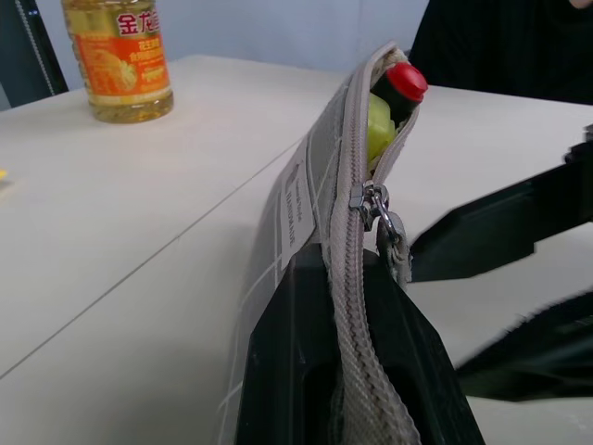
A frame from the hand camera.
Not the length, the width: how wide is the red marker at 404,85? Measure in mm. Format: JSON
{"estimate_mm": 16}
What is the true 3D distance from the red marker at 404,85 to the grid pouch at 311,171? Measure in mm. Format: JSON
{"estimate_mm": 46}
